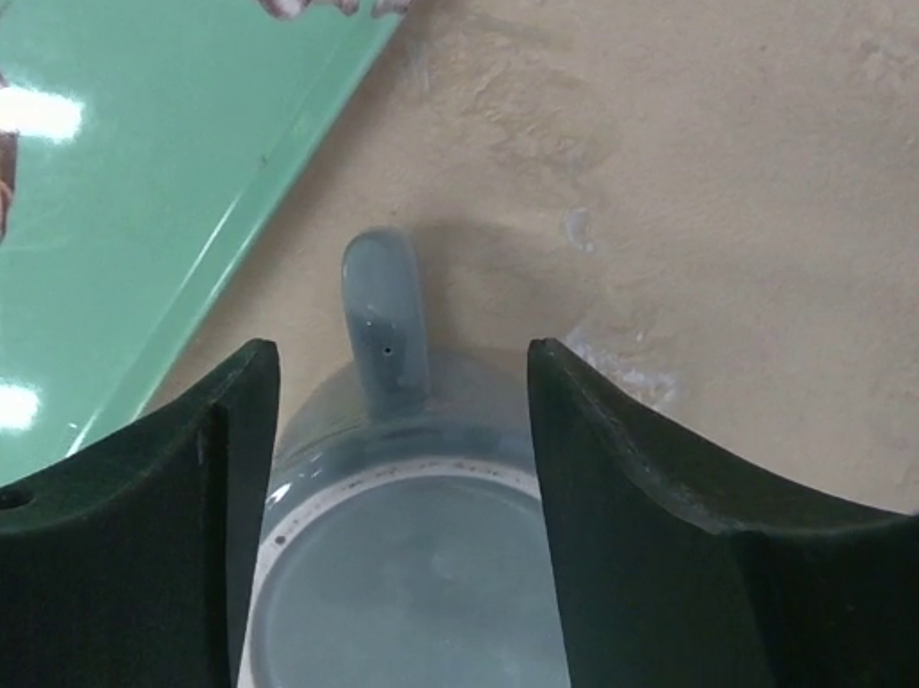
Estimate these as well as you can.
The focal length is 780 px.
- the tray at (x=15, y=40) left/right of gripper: left
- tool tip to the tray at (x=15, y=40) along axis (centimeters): 10.9
